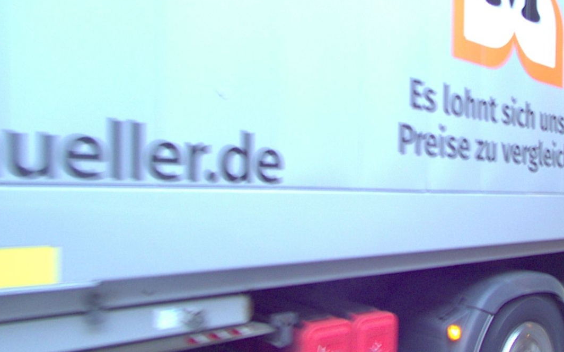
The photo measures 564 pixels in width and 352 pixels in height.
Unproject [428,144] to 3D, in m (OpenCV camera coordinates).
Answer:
(0.61, -0.13, 2.15)

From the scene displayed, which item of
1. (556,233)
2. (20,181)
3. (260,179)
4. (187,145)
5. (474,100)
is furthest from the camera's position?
(556,233)

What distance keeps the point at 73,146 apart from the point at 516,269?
3.67 metres

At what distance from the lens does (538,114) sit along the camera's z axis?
2.61 meters

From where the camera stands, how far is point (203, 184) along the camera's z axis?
68.6 inches

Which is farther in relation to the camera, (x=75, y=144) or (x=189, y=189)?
(x=189, y=189)

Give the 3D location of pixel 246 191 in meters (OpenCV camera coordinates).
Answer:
(-0.11, 0.05, 1.74)

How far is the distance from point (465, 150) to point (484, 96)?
41 centimetres

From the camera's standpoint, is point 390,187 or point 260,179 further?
point 390,187

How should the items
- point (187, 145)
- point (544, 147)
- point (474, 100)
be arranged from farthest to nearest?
point (544, 147) → point (474, 100) → point (187, 145)

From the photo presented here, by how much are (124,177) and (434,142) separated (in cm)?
130

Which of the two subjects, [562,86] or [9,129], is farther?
[562,86]

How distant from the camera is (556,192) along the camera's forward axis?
9.50 ft

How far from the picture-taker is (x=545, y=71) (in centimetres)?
284

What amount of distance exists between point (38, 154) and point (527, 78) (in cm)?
239

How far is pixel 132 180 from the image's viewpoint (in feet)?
4.82

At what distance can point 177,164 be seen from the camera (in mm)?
1468

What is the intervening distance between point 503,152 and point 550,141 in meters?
0.59

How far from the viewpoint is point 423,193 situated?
2.25 metres

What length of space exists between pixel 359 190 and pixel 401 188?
0.23 metres

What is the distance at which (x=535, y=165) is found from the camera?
277cm

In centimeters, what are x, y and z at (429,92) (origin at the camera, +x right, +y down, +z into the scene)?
(66, -36, 231)

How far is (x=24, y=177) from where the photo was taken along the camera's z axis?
54.4 inches
